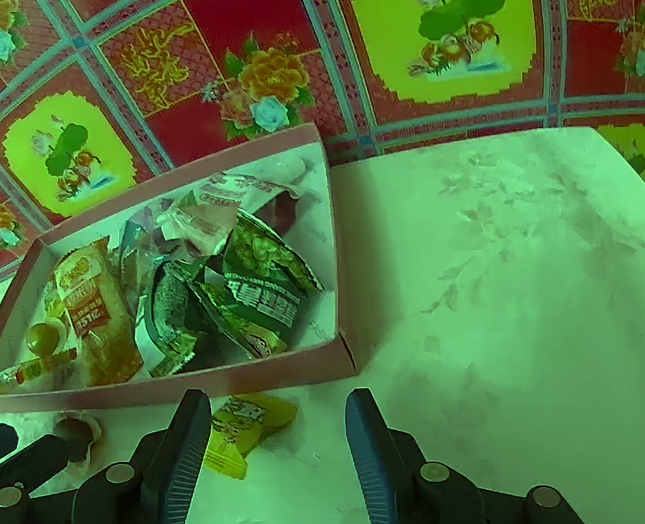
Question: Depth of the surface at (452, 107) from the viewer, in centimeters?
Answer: 24.0 centimeters.

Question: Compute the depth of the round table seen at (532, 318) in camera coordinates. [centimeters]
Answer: 14.8 centimeters.

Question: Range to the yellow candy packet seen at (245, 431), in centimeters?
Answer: 13.2 centimeters.

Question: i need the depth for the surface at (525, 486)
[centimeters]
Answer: 10.6 centimeters.

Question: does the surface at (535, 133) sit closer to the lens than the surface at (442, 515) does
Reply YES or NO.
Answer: NO.

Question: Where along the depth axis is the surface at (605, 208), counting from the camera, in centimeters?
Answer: 17.5 centimeters.

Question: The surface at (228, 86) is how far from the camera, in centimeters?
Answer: 22.8 centimeters.

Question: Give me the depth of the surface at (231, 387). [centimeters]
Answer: 15.5 centimeters.

